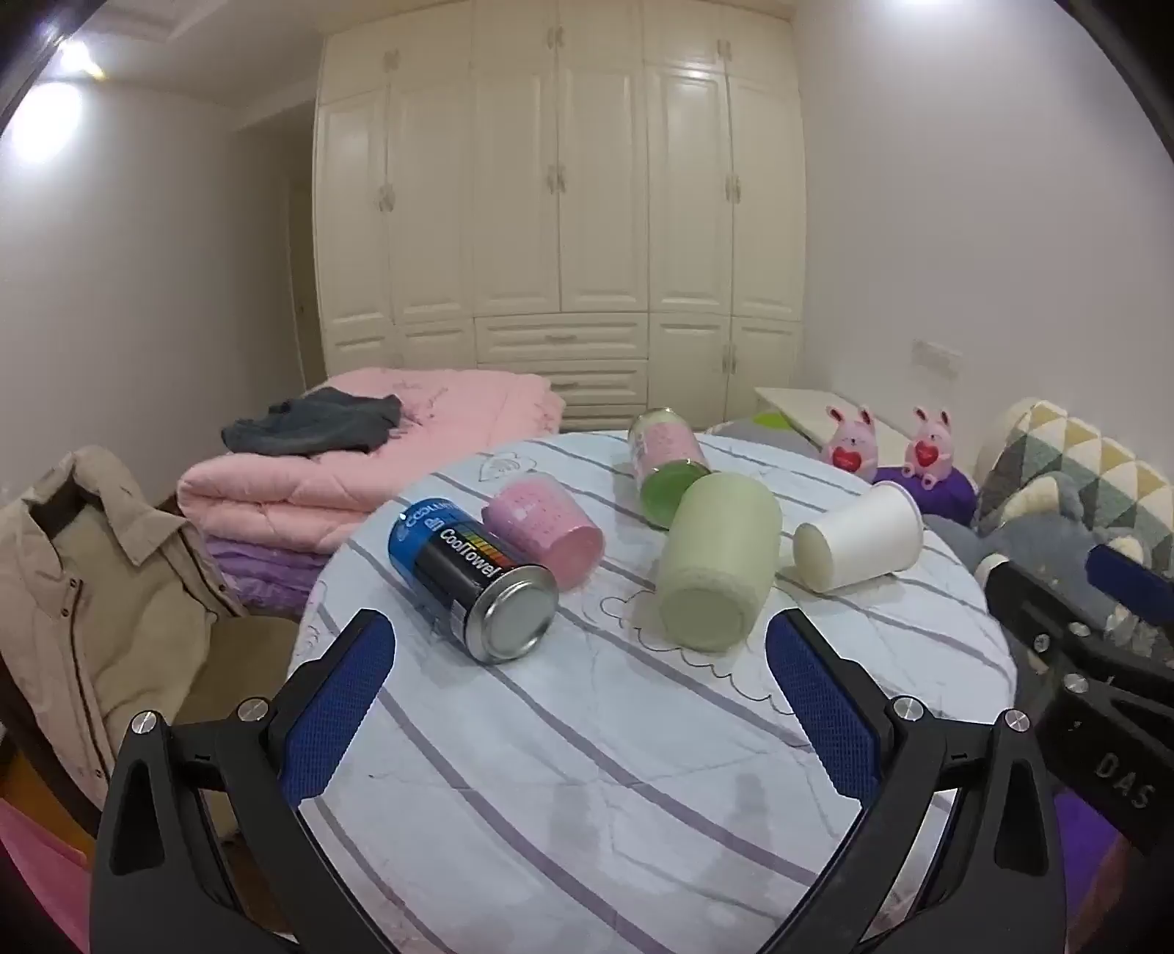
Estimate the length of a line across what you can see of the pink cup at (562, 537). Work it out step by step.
Physical size ≈ 8.6 cm
Endpoints: (502, 488), (596, 566)
Size in pixels = √((596 - 502)² + (566 - 488)²) = 122 px
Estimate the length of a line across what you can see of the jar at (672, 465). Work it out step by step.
Physical size ≈ 6.0 cm
Endpoints: (634, 474), (705, 459)
Size in pixels = √((705 - 634)² + (474 - 459)²) = 73 px
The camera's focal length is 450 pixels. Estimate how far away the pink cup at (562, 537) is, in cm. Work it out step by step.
Depth = focal length × physical size / size in pixels = 450 × 8.6 / 122 = 31.7 cm
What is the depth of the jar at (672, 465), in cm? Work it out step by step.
Depth = focal length × physical size / size in pixels = 450 × 6.0 / 73 = 37.0 cm
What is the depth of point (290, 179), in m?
2.459
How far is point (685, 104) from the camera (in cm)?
147.5
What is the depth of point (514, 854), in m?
0.139
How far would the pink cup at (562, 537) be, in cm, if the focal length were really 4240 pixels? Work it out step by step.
Depth = focal length × physical size / size in pixels = 4240 × 8.6 / 122 = 298.9 cm
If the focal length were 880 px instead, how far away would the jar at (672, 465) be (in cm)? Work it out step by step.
Depth = focal length × physical size / size in pixels = 880 × 6.0 / 73 = 72.3 cm
